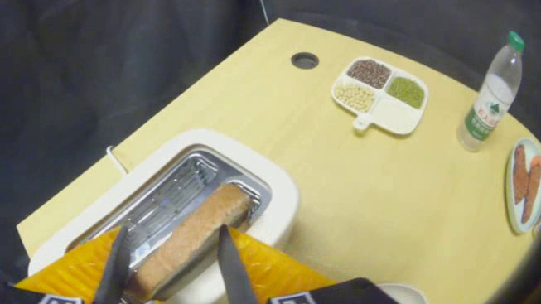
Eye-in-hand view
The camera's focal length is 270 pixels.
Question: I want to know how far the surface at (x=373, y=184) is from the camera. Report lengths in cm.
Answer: 33.6 centimetres

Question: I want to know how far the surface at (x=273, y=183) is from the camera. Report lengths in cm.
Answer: 15.5 centimetres

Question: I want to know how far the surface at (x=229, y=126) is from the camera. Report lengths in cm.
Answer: 39.8 centimetres

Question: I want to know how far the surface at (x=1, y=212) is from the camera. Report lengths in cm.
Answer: 50.1 centimetres

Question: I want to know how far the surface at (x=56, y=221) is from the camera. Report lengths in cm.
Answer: 29.7 centimetres

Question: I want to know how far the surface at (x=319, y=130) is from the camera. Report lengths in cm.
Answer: 39.0 centimetres

